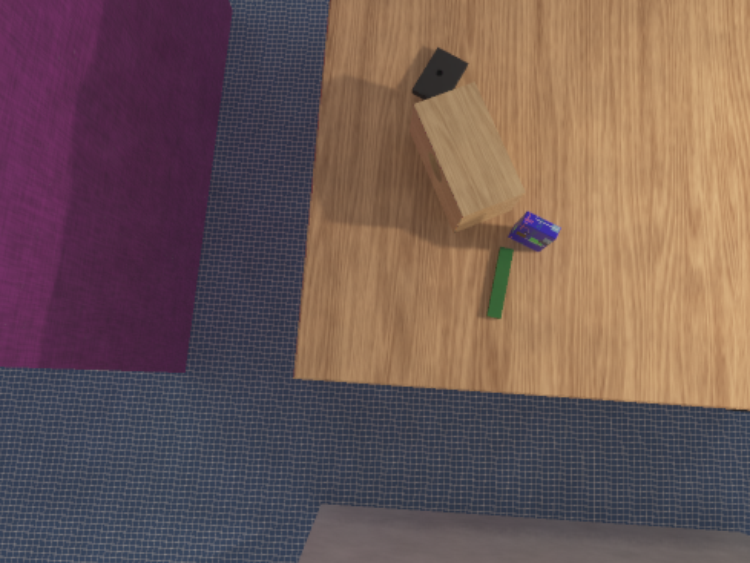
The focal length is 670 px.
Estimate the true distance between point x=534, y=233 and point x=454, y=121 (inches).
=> 5.5 inches
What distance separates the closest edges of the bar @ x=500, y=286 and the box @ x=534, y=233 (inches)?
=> 0.4 inches
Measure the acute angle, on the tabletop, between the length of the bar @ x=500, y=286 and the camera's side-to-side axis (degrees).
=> 77°
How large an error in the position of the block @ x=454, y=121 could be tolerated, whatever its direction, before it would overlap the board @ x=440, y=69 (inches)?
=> 0.4 inches
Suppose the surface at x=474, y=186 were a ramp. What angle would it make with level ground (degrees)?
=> 0°
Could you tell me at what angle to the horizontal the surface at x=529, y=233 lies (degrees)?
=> 89°
